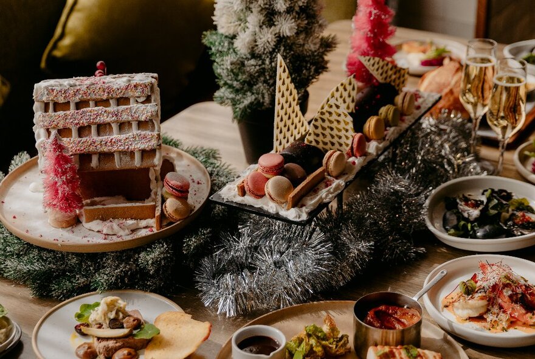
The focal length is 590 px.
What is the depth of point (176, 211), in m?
1.424
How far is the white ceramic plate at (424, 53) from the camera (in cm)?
248.2
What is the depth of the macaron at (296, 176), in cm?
145.2
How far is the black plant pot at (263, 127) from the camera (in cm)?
188.9
